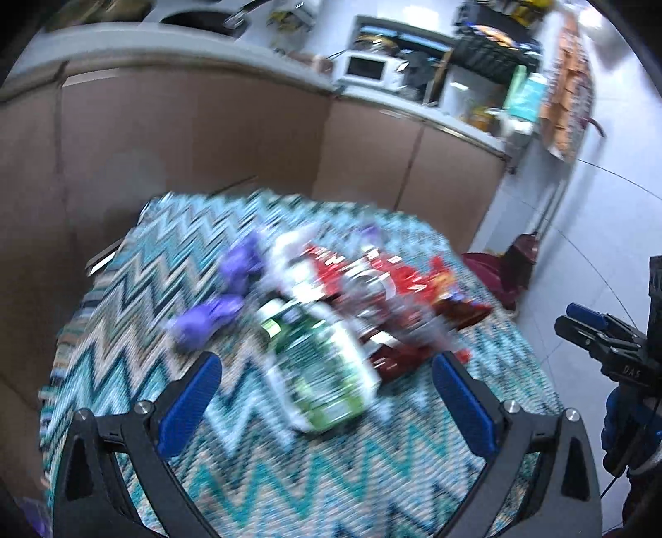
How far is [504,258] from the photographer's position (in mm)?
814

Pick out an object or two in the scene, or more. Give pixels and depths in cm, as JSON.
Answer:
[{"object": "tablecloth", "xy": [372, 468], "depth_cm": 15.7}, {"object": "carton", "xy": [319, 372], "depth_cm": 19.1}, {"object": "wrappers", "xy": [401, 289], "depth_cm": 26.1}]

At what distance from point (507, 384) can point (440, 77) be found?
1744 millimetres

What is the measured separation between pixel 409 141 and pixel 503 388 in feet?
3.68

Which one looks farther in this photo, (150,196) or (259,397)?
(150,196)

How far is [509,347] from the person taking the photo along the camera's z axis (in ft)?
0.96

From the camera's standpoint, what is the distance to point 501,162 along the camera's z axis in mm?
906

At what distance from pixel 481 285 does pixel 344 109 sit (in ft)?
3.46

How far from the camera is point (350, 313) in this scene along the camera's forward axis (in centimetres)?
23.2

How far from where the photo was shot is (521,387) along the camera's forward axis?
24.0 cm

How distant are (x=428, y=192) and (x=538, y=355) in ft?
2.91

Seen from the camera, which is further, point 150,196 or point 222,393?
point 150,196

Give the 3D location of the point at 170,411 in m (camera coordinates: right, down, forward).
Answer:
(-0.051, 0.044, 0.063)

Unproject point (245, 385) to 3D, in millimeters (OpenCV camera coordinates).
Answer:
(-69, 90, 193)

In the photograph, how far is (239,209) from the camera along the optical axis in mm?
422

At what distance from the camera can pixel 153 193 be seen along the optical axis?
0.38 m

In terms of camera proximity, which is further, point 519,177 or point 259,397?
point 519,177

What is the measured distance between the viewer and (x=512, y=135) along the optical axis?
29.05 inches
